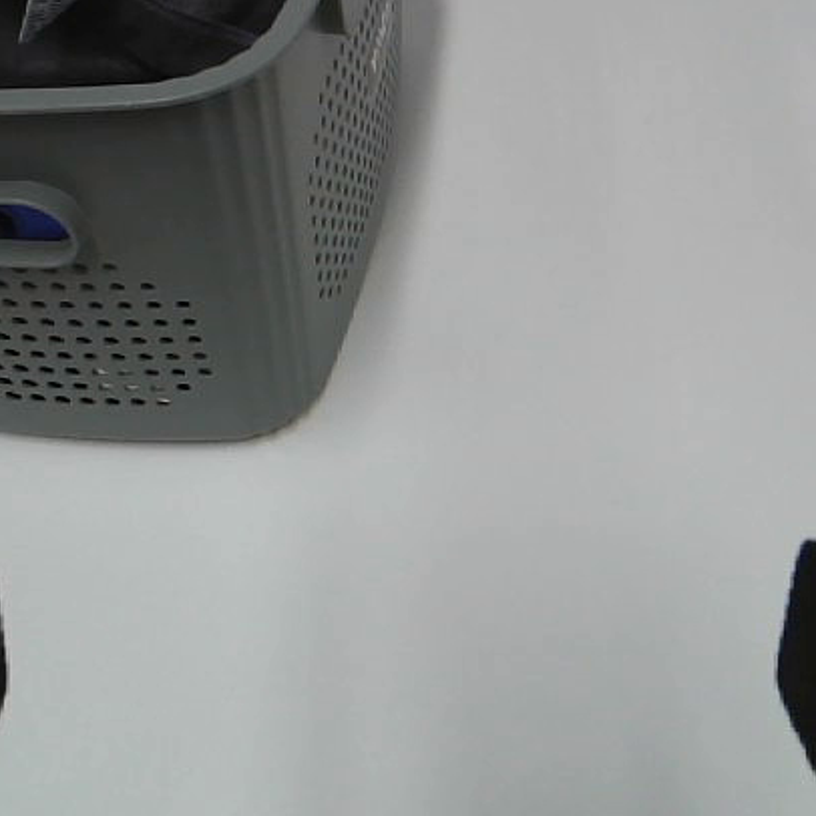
Q1. I'm aiming for the grey basket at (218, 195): left or right from here?
A1. Left

Q2. I'm aiming for the small white tag at (51, 1): left or right from here?
A2. Left

Q3. wrist cam: the small white tag at (51, 1) above or below the jaws' center line, how far
No need to be exact. Don't use digits.
A3. Up by sixty-two millimetres

Q4. How far to go forward till I'm level with the small white tag at (51, 1)? No need to be exact. Don't use digits.
A4. Three hundred fifty-three millimetres

